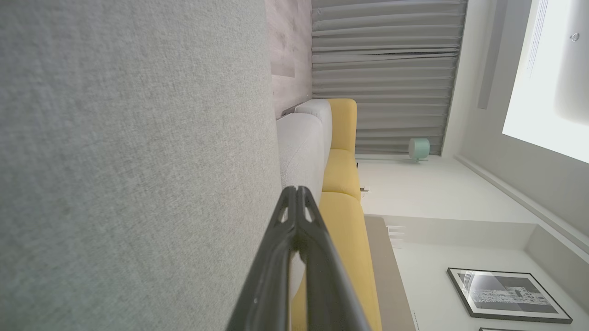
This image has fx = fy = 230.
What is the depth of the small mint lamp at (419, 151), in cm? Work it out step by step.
Physical size ~ 32.2 cm
Edge pixels: (419, 138), (419, 161)
Apparent size = 161 - 138 = 23 px
Distance = focal length * physical size / apparent size = 230 * 32.2 / 23 = 322.0 cm
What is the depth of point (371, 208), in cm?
211.8
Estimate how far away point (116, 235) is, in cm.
10.5
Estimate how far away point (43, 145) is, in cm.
7.7
